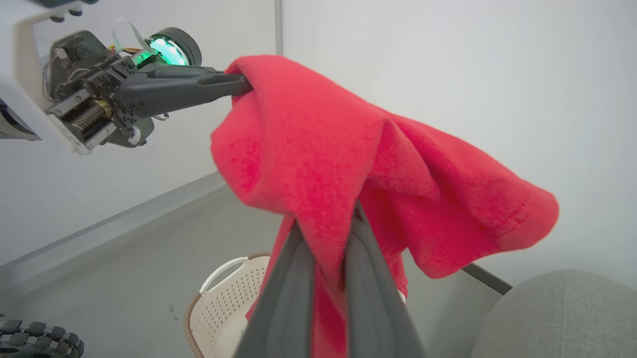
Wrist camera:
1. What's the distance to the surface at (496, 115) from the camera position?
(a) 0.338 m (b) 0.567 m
b
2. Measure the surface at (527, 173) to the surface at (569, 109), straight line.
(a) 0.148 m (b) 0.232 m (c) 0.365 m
a
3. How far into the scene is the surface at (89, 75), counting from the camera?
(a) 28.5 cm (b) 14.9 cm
b
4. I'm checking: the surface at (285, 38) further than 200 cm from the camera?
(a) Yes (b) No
b
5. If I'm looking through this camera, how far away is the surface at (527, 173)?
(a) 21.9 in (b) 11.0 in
a
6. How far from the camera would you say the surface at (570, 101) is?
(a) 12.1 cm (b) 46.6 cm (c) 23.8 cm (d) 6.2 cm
b
